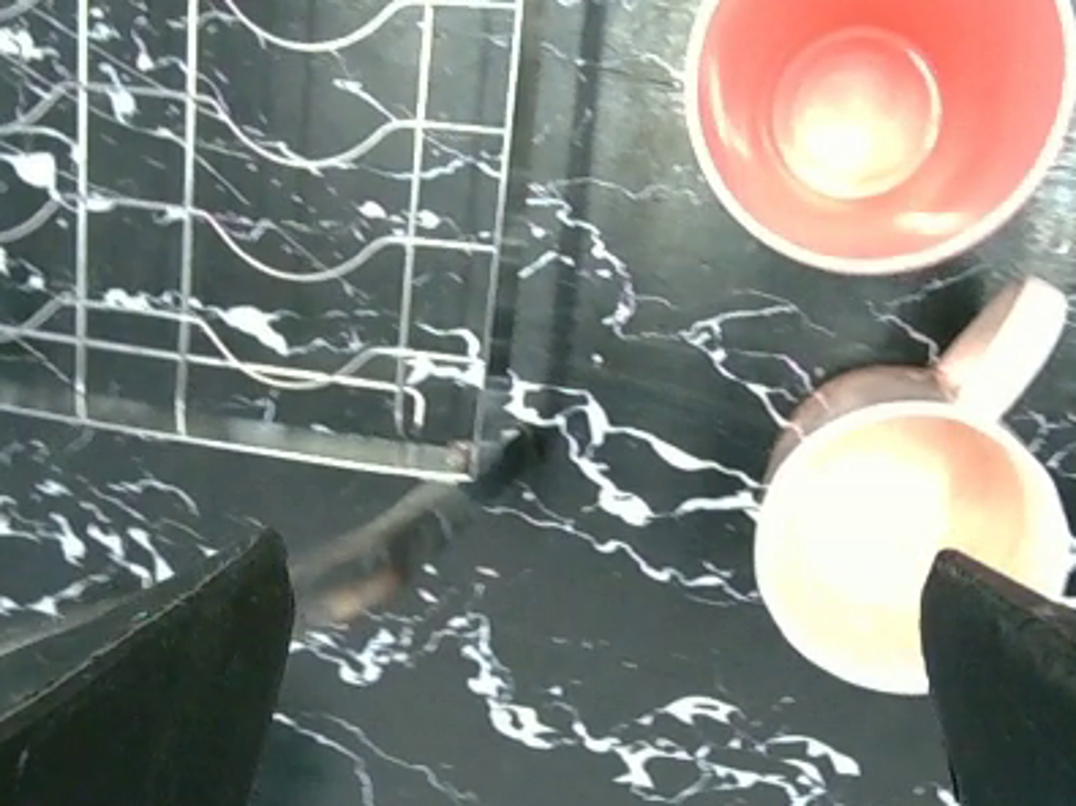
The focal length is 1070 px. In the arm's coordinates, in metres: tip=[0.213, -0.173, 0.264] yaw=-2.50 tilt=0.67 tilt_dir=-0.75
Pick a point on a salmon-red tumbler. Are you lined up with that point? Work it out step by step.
Salmon-red tumbler: at (883, 55)
Spot straight below the gripper: (707, 349)
Gap right in the picture ~ 0.057 m
Gap up in the picture ~ 0.101 m
Picture right, in the arm's axes = (cos(yaw), sin(yaw)) = (cos(-2.50), sin(-2.50)) = (-0.801, -0.598)
Picture up, in the arm's axes = (-sin(yaw), cos(yaw)) = (0.598, -0.801)
Move = gap right * picture right + gap up * picture up = 0.057 * (-0.801, -0.598) + 0.101 * (0.598, -0.801) = (0.015, -0.115) m
Goal = tip + move = (0.213, -0.173) + (0.015, -0.115) = (0.228, -0.288) m
Length of the move = sqrt(0.015**2 + (-0.115)**2) = 0.116 m
Lined up (within 0.02 m)? 0.116 >= 0.02, so no
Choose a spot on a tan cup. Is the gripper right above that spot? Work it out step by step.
Tan cup: at (894, 469)
Spot straight below the gripper: (707, 349)
Gap right in the picture ~ 0.069 m
Gap up in the picture ~ -0.041 m
Picture right, in the arm's axes = (cos(yaw), sin(yaw)) = (cos(-2.50), sin(-2.50)) = (-0.801, -0.598)
Picture up, in the arm's axes = (-sin(yaw), cos(yaw)) = (0.598, -0.801)
Move = gap right * picture right + gap up * picture up = 0.069 * (-0.801, -0.598) + (-0.041) * (0.598, -0.801) = (-0.080, -0.008) m
Goal = tip + move = (0.213, -0.173) + (-0.080, -0.008) = (0.133, -0.181) m
Length of the move = sqrt((-0.080)**2 + (-0.008)**2) = 0.080 m
Lined up (within 0.02 m)? 0.080 >= 0.02, so no
